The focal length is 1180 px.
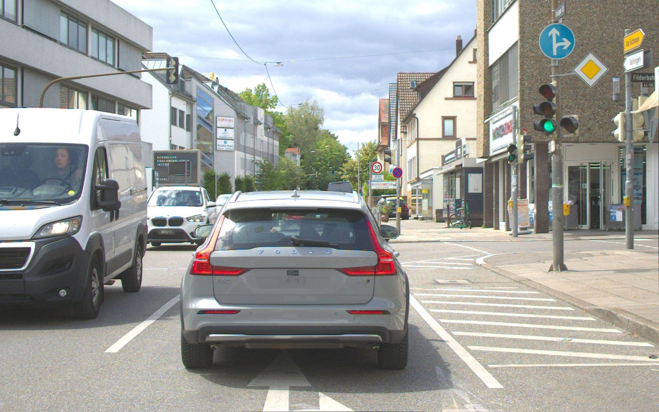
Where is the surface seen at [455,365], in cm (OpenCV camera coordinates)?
(113, 142, 1029)

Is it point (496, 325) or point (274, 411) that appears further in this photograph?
point (496, 325)

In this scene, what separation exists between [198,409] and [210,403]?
21 centimetres

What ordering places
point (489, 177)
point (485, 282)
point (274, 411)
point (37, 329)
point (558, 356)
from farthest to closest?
point (489, 177), point (485, 282), point (37, 329), point (558, 356), point (274, 411)

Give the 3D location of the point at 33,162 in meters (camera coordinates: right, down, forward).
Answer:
(-3.74, -0.50, 14.98)

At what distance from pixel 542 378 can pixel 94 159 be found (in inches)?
298

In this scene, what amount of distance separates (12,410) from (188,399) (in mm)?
1245

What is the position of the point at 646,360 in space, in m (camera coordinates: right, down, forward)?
(2.85, 1.41, 10.50)

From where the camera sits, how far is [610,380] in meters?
9.41

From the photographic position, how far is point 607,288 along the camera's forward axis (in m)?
16.8

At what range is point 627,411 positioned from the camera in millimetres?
8230

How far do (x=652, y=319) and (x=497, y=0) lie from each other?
35060 millimetres

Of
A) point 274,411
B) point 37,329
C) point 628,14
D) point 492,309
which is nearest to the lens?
point 274,411

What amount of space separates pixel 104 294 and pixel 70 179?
199 centimetres

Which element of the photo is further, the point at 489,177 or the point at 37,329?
the point at 489,177

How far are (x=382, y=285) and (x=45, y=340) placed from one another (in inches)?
173

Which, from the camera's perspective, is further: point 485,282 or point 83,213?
point 485,282

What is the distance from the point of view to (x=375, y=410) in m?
8.16

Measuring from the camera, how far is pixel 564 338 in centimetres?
1204

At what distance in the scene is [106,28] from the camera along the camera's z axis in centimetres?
6410

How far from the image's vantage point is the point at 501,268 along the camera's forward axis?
21.7 m

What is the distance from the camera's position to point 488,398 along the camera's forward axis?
861 centimetres

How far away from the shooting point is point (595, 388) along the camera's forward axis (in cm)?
906
